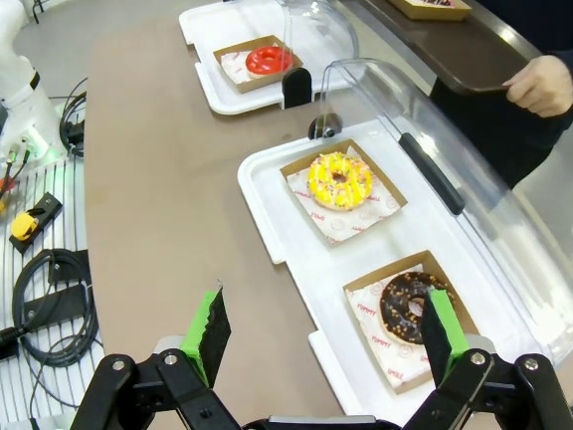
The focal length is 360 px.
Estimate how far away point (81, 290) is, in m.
0.543
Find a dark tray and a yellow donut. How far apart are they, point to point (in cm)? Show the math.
Dark tray: pixel (474, 54), depth ≈ 50.2 cm
Yellow donut: pixel (339, 178), depth ≈ 51.0 cm
Offset in the image plane ≈ 29.4 cm
Depth offset = 51.0 - 50.2 = 0.8 cm
Distance = √(offset in the image plane² + depth offset²) = √(29.4² + 0.8²) = 29.4 cm
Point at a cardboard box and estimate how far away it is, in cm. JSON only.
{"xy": [417, 11], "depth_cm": 53.7}
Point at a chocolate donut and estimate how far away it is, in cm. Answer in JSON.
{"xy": [410, 286], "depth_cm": 42.1}
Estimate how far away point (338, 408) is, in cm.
36.3
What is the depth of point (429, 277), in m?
0.430
